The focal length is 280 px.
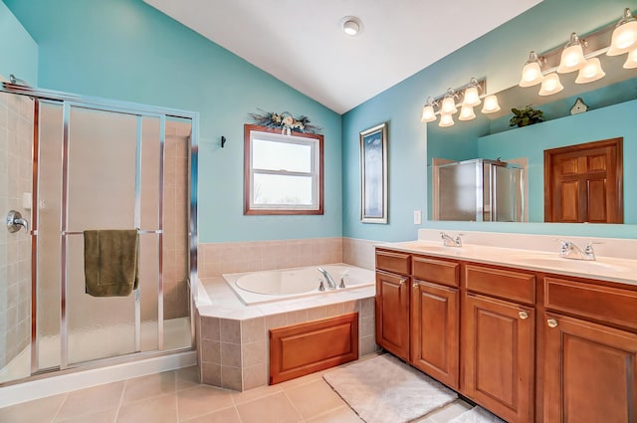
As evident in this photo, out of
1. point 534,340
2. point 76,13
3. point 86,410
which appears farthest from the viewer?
point 76,13

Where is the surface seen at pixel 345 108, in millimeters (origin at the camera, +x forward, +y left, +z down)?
(3502, -346, -1297)

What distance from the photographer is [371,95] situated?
3.08m

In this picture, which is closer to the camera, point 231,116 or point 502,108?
point 502,108

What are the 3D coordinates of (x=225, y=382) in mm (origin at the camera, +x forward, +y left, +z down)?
(1853, 623, 1146)

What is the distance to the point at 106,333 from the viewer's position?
2.06m

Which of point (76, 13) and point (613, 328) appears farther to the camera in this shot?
point (76, 13)

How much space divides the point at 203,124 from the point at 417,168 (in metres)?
2.21

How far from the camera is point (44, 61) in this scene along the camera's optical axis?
7.70ft

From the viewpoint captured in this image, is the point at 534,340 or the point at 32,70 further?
the point at 32,70

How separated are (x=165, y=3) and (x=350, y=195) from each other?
2.70m

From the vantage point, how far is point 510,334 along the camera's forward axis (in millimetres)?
1416

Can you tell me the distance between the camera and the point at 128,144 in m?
2.08

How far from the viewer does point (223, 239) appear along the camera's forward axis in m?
2.99

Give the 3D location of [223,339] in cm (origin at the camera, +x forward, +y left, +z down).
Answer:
(185, 64, 86)

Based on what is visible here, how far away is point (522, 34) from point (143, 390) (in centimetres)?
348

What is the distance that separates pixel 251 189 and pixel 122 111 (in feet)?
4.64

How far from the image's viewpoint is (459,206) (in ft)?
7.62

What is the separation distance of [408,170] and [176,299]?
8.57ft

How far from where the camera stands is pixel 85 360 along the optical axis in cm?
191

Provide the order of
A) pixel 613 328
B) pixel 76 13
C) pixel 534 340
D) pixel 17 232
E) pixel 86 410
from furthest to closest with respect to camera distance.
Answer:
pixel 76 13, pixel 17 232, pixel 86 410, pixel 534 340, pixel 613 328

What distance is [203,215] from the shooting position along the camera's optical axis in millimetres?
2887

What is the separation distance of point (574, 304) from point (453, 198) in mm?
1280
